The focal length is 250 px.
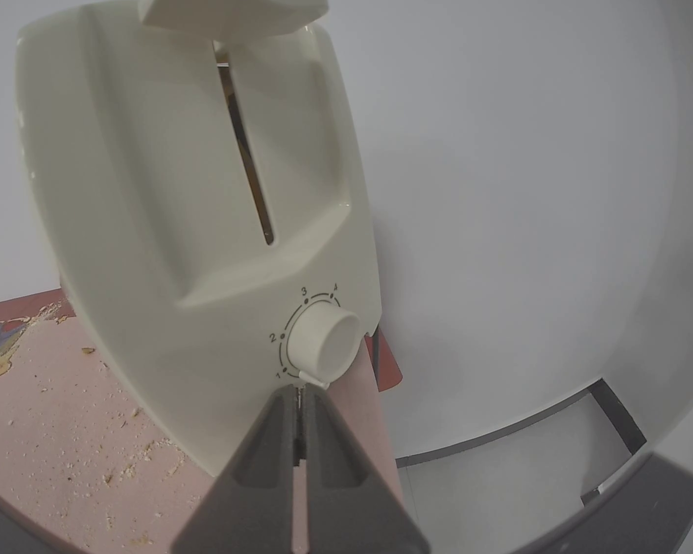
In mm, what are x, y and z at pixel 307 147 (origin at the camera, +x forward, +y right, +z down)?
(86, -13, -48)

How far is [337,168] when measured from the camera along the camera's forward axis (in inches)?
3.90

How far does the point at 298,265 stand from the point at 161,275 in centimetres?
4.5

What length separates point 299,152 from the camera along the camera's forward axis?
84mm

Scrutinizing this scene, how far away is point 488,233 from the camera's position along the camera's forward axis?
1.023 feet

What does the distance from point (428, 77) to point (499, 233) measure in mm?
209

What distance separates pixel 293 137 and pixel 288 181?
0.054 ft

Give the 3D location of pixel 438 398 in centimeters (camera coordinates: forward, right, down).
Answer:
(49.0, 19.1, 24.5)

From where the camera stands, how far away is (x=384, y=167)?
0.845 feet

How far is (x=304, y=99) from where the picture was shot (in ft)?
0.265

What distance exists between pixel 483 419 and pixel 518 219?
54.3 cm

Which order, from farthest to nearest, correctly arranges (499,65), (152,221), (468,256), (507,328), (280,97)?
(507,328) → (468,256) → (499,65) → (280,97) → (152,221)

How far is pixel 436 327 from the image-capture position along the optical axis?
1.252 feet

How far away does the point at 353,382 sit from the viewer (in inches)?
4.99

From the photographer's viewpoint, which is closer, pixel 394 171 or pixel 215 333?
pixel 215 333

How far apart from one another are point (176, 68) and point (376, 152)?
0.231m

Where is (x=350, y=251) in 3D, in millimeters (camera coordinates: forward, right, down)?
(111, 2, -11)

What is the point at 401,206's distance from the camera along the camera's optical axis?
0.282 m

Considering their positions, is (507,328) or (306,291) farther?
(507,328)

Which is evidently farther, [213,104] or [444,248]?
[444,248]

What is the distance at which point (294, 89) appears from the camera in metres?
0.076

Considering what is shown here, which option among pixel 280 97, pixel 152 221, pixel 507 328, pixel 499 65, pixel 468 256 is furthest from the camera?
pixel 507 328

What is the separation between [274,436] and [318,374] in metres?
0.028
